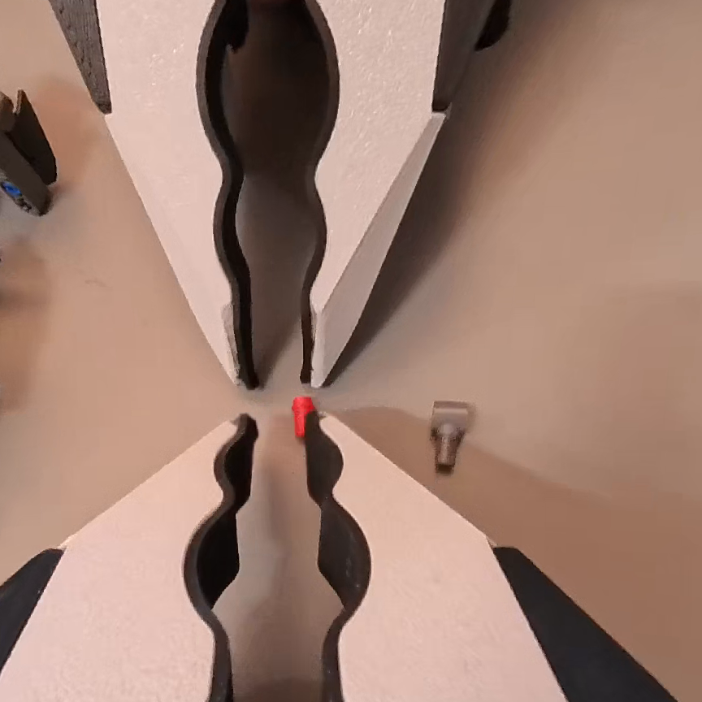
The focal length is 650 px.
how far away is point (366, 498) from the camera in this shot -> 103 mm
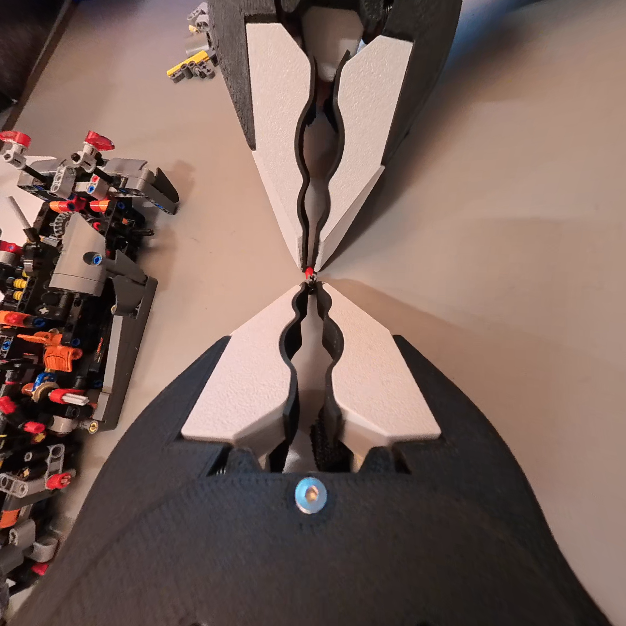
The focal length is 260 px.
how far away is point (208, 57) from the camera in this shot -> 229 mm
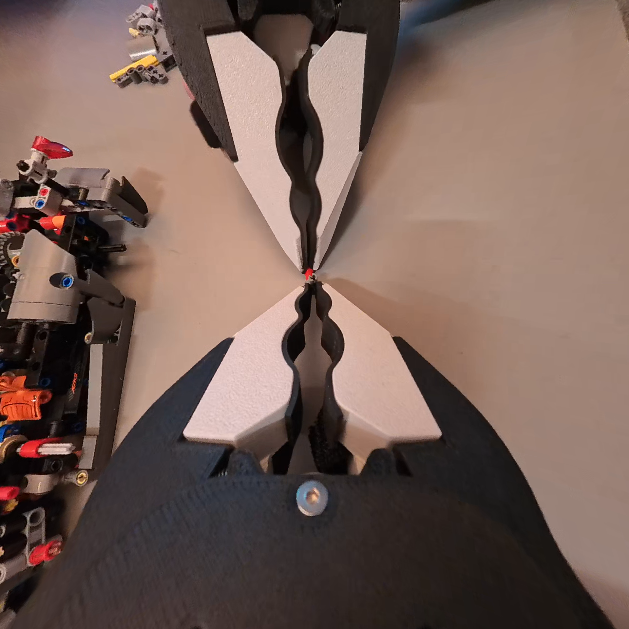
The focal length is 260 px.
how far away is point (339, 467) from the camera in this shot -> 135 mm
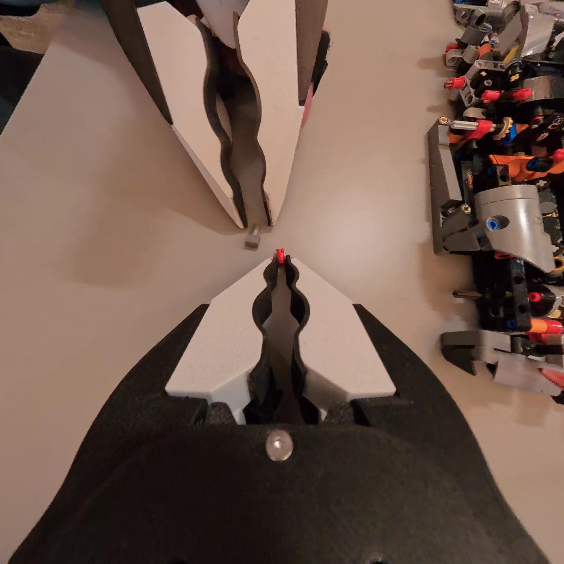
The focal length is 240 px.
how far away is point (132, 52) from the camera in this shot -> 106 mm
